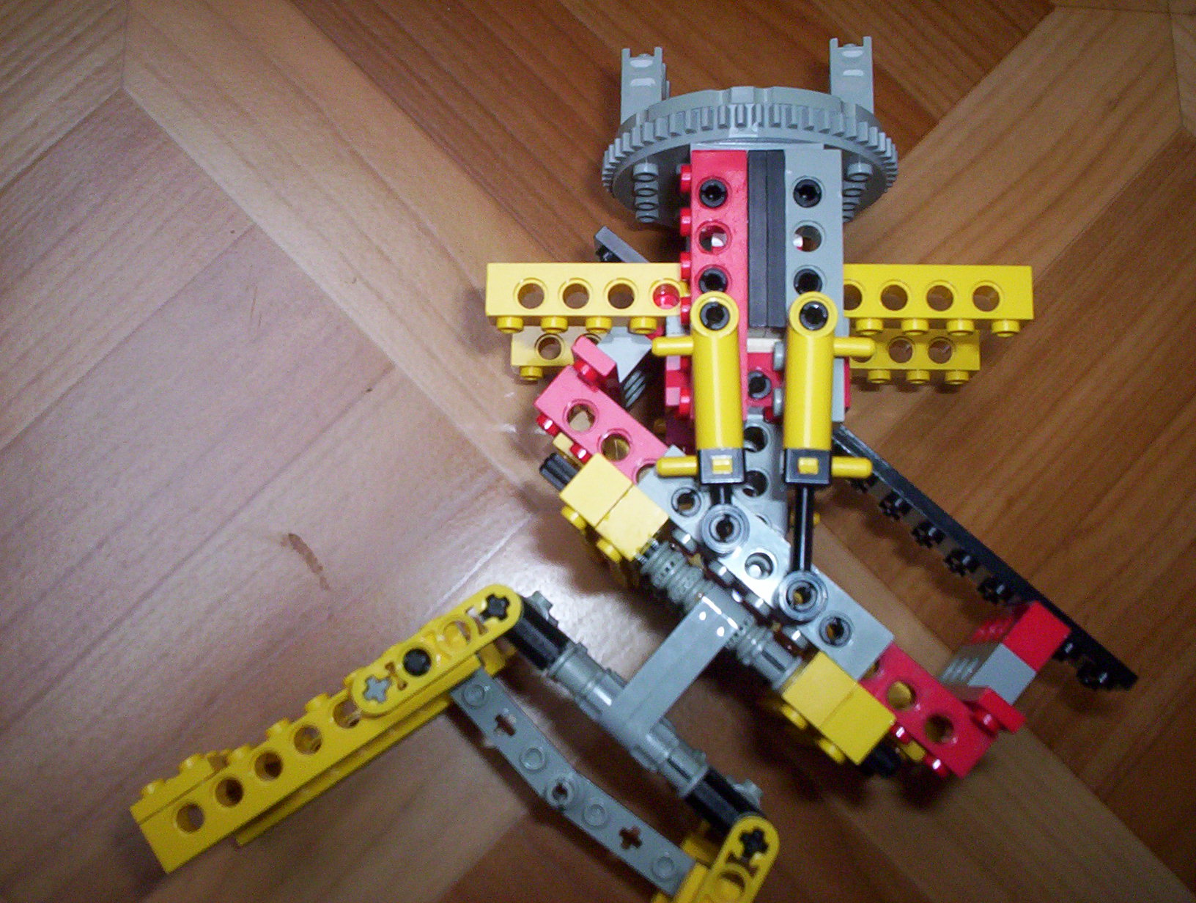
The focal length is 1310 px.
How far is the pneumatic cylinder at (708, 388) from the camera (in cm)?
21.6
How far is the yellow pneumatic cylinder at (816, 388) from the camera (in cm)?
21.5
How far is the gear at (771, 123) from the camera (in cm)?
25.7
